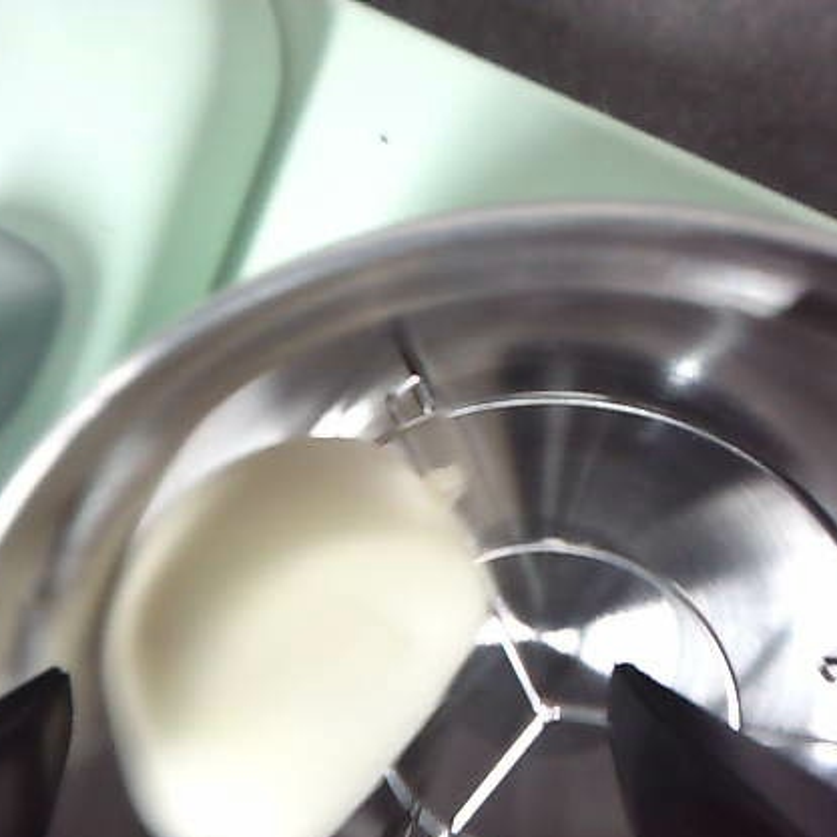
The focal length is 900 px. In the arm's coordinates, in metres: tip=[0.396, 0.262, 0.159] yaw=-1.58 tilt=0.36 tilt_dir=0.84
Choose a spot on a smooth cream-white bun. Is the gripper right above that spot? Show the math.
Smooth cream-white bun: at (284, 645)
Going straight down, the gripper lands at: (353, 687)
Gap right in the picture ~ -0.009 m
Gap up in the picture ~ 0.007 m
Picture right, in the arm's axes = (cos(yaw), sin(yaw)) = (cos(-1.58), sin(-1.58)) = (-0.009, -1.000)
Picture up, in the arm's axes = (-sin(yaw), cos(yaw)) = (1.000, -0.009)
Move = gap right * picture right + gap up * picture up = -0.009 * (-0.009, -1.000) + 0.007 * (1.000, -0.009) = (0.007, 0.009) m
New position = tip + move = (0.396, 0.262) + (0.007, 0.009) = (0.403, 0.271) m
Length of the move = sqrt(0.007**2 + 0.009**2) = 0.011 m
Lined up (within 0.02 m)? 0.011 < 0.02, so yes
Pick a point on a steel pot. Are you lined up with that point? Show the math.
Steel pot: at (685, 251)
Going straight down, the gripper lands at: (353, 687)
Gap right in the picture ~ 0.040 m
Gap up in the picture ~ 0.060 m
Picture right, in the arm's axes = (cos(yaw), sin(yaw)) = (cos(-1.58), sin(-1.58)) = (-0.009, -1.000)
Picture up, in the arm's axes = (-sin(yaw), cos(yaw)) = (1.000, -0.009)
Move = gap right * picture right + gap up * picture up = 0.040 * (-0.009, -1.000) + 0.060 * (1.000, -0.009) = (0.060, -0.041) m
New position = tip + move = (0.396, 0.262) + (0.060, -0.041) = (0.456, 0.221) m
Length of the move = sqrt(0.060**2 + (-0.041)**2) = 0.073 m
Lined up (within 0.02 m)? 0.073 >= 0.02, so no
